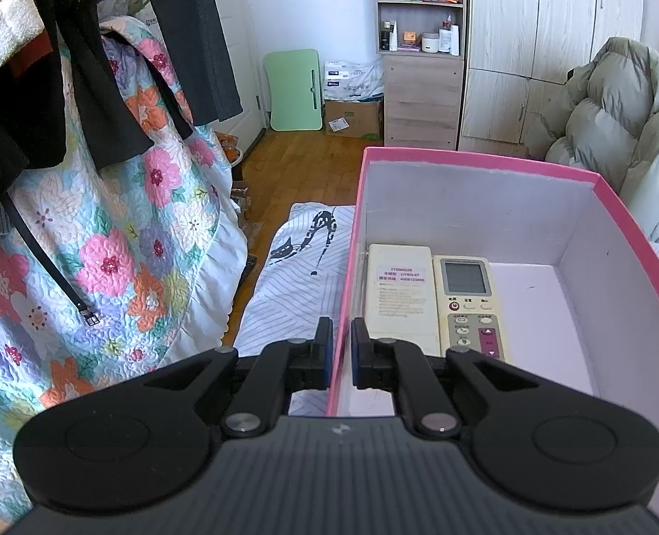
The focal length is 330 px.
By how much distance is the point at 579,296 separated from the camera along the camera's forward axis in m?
0.233

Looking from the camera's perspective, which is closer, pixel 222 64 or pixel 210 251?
pixel 222 64

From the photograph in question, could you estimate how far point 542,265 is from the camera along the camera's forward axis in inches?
10.83

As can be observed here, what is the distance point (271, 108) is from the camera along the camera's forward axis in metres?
2.235

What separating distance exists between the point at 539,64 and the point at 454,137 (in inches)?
28.30

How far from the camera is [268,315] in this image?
0.265 m

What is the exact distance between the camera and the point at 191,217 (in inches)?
37.04

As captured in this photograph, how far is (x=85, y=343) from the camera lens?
0.612 meters

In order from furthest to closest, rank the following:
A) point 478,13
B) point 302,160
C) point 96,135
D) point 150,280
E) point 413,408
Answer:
point 302,160
point 478,13
point 150,280
point 96,135
point 413,408

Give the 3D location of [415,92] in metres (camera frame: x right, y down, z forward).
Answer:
(0.494, -0.996, 1.672)

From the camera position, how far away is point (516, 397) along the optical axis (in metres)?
0.061

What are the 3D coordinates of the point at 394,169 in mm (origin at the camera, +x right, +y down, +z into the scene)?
(47, -70, 230)

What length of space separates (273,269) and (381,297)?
10.9 cm

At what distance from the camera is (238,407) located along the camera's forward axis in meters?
0.065

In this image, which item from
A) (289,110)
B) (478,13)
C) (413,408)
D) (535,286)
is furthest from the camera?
(289,110)

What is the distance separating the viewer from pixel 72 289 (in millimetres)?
541

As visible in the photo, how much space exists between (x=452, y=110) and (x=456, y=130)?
0.138m

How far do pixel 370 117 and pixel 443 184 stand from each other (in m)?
1.944

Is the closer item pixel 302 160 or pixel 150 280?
pixel 150 280

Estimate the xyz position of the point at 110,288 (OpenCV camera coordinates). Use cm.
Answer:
(-48.9, 5.4, 62.8)

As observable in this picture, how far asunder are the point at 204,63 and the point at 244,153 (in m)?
1.413

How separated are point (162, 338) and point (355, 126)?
69.66 inches

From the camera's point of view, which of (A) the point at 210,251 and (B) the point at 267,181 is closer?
(A) the point at 210,251
